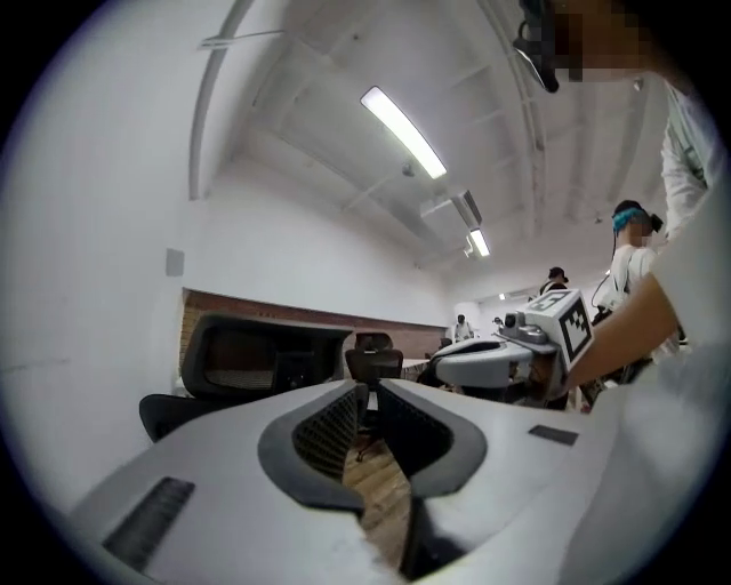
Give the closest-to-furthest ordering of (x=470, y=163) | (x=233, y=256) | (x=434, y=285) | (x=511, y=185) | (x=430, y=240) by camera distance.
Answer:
1. (x=233, y=256)
2. (x=470, y=163)
3. (x=511, y=185)
4. (x=430, y=240)
5. (x=434, y=285)

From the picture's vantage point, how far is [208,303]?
4.378 feet

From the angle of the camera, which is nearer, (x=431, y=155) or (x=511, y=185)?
(x=431, y=155)

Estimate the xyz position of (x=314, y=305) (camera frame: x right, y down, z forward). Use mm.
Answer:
(-673, 168, 2127)

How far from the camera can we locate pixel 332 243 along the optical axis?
2.534m

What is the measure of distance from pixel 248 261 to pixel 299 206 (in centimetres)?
111.2

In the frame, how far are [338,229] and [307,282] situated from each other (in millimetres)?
1104

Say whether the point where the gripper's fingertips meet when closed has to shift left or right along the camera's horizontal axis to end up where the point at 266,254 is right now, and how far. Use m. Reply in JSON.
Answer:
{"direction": "left", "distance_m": 1.155}

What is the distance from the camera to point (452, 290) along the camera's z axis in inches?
211.59

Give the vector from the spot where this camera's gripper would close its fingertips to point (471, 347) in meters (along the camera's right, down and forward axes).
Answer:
(0.118, 0.014, 0.076)

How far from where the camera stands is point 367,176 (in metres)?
2.449

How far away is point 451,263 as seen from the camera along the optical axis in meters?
5.144

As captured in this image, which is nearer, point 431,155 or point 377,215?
point 431,155

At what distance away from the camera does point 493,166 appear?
7.077 feet

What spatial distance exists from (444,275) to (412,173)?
4379mm

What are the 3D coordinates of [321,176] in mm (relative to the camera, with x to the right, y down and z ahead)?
(-687, -1729, 2237)

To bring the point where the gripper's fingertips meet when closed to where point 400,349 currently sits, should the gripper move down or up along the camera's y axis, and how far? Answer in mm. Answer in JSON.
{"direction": "down", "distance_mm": 1122}

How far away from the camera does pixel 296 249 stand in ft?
6.775

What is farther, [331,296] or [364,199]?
[364,199]

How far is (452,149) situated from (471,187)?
3.226 feet

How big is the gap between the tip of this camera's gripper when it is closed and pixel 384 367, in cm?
151.2

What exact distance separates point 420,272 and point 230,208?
4.249 meters

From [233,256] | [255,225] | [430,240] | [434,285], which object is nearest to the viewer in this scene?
[233,256]

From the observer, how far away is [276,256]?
6.108 feet

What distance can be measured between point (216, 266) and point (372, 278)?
232.0 cm

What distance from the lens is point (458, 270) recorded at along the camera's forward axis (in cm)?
532.5

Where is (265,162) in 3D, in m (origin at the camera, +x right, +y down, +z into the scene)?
(-1.417, -1.803, 1.847)
